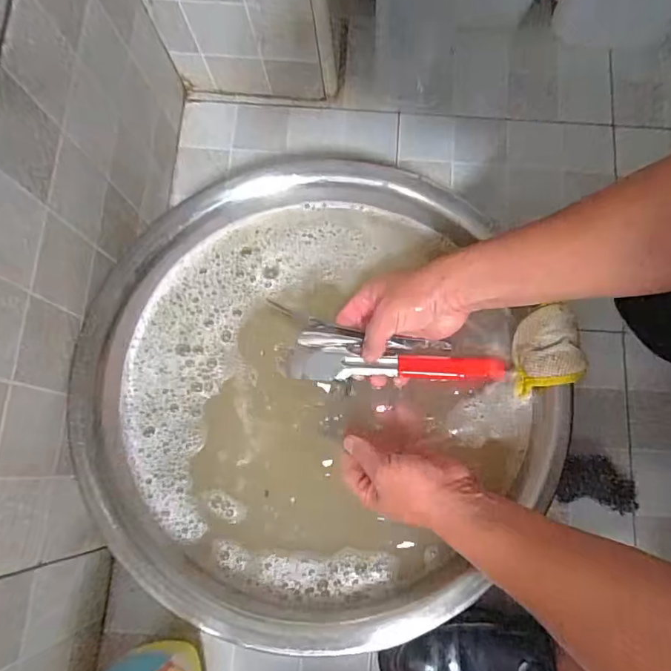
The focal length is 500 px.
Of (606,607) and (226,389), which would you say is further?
(226,389)

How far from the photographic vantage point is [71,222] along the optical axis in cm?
48.9

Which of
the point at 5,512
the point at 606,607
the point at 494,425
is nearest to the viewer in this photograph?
the point at 606,607

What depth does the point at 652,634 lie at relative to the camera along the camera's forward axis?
26.8 centimetres

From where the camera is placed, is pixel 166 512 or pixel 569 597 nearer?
pixel 569 597

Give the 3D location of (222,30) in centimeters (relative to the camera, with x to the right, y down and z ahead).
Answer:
(-12.7, -35.4, 62.8)

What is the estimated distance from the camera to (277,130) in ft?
2.40

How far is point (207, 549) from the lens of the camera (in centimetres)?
47.6

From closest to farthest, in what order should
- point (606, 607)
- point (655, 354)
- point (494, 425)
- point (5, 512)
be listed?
point (606, 607)
point (5, 512)
point (494, 425)
point (655, 354)

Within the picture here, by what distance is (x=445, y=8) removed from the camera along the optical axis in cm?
70.9

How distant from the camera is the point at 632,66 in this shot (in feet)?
2.29

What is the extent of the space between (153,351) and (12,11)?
284mm

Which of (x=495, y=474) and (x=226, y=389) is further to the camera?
(x=226, y=389)

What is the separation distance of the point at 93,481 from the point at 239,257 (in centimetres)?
25.3

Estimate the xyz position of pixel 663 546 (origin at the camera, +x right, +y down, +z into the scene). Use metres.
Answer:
(0.373, 0.239, 0.520)

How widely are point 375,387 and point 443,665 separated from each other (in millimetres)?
294

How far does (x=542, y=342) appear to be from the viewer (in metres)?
0.47

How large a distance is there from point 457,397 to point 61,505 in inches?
15.39

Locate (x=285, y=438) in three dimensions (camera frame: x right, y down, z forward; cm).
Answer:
(-4.7, 10.3, 49.8)

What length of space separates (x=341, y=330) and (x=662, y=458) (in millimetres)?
421

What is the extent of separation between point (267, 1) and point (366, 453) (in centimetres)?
50.0

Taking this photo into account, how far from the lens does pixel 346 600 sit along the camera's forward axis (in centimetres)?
44.5

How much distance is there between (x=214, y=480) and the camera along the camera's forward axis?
492mm
